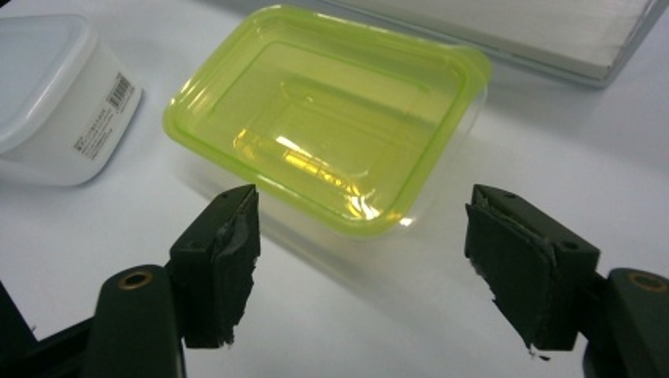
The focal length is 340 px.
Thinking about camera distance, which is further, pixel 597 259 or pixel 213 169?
pixel 213 169

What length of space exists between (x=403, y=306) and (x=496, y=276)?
91 millimetres

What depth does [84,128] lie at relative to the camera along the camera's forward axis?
0.229 metres

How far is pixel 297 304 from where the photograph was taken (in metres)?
0.180

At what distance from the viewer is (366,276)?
0.588ft

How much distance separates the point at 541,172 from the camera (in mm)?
183

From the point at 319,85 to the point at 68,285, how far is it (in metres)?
0.202

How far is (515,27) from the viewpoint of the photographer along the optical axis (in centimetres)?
21.2

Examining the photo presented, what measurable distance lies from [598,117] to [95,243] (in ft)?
1.045

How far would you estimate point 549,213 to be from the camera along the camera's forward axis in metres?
0.173

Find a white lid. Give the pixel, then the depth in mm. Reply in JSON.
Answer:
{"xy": [48, 95], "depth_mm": 206}

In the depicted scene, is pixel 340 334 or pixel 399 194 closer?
pixel 399 194

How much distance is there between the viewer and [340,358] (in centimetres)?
16.4

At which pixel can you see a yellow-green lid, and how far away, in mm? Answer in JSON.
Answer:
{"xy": [332, 111], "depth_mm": 194}

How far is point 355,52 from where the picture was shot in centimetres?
19.2

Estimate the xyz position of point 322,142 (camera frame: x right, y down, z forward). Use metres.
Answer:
(-0.006, -0.026, 0.189)

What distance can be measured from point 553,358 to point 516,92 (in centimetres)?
14.8

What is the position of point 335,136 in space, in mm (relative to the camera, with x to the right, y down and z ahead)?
(1, -30, 189)

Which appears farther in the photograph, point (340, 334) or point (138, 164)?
point (138, 164)
